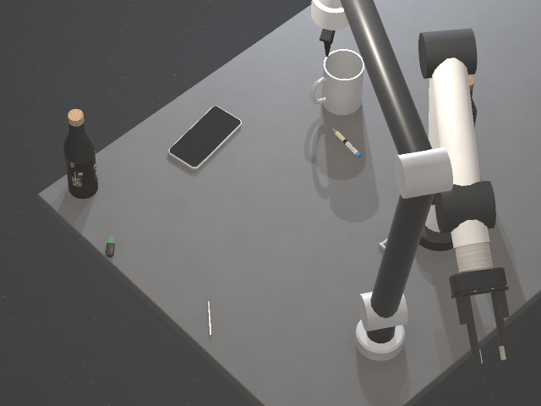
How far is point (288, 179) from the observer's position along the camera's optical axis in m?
3.900

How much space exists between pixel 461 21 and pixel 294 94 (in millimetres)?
419

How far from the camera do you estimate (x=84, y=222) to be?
12.566ft

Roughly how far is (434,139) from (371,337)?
0.393 m

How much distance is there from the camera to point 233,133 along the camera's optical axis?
3.966 meters

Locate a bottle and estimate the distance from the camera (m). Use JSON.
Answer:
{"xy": [79, 158], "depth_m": 3.758}

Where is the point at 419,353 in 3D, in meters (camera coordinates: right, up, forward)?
(0.285, -0.288, 3.656)

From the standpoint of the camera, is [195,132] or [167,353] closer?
[195,132]

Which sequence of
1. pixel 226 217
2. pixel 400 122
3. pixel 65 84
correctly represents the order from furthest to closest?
pixel 65 84 → pixel 226 217 → pixel 400 122

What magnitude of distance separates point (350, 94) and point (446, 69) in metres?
0.477

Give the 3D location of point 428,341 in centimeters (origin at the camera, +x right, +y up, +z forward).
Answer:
(30.4, -26.5, 367.3)

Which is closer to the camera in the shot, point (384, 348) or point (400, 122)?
point (400, 122)

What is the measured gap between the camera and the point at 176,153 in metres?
3.926

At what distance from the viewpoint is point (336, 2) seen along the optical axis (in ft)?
11.446

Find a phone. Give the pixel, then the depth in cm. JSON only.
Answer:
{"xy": [204, 138], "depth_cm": 395.1}

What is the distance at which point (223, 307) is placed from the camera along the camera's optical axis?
371.3cm

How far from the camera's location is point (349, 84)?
3.925 m

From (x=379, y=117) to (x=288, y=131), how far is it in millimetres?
195

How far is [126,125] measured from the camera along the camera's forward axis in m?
5.166
